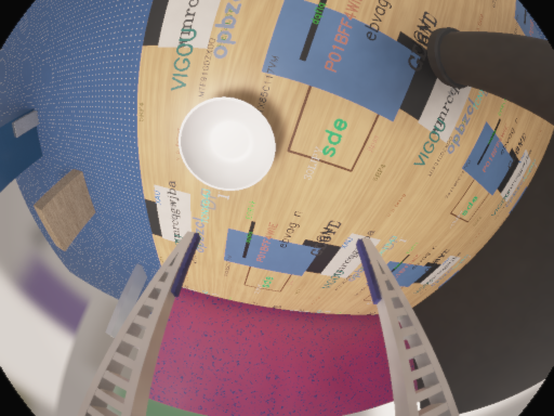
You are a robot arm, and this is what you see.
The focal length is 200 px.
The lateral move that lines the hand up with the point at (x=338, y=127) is 7.3 cm to the right.
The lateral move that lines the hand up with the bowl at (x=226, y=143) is 7.4 cm to the left.
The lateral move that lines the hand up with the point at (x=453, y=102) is 25.9 cm to the right.
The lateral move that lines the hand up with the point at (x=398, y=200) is 20.5 cm to the right.
